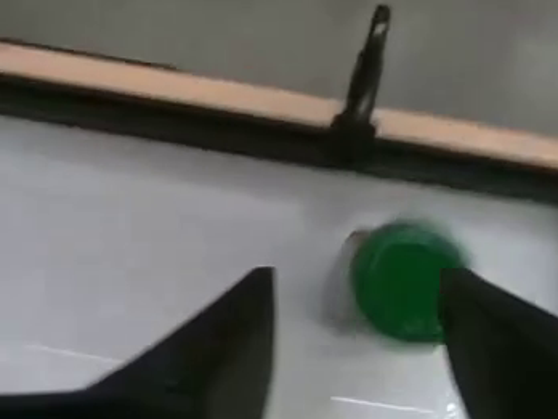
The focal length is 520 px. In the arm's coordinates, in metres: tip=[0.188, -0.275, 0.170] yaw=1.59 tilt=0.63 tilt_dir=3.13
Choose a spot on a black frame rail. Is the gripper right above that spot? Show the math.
Black frame rail: at (194, 126)
Where the gripper would land: (331, 322)
Error right in the image: about -0.078 m
Error up in the image: about 0.108 m
Image right, in the arm's axes = (cos(yaw), sin(yaw)) = (cos(1.59), sin(1.59)) = (-0.019, 1.000)
Image up, in the arm's axes = (-sin(yaw), cos(yaw)) = (-1.000, -0.019)
Move = error right * image right + error up * image up = -0.078 * (-0.019, 1.000) + 0.108 * (-1.000, -0.019) = (-0.107, -0.080) m
Goal = tip + move = (0.188, -0.275) + (-0.107, -0.080) = (0.081, -0.355) m
Length of the move = sqrt((-0.107)^2 + (-0.080)^2) = 0.134 m
Lined up (within 0.02 m)? 0.134 >= 0.02, so no
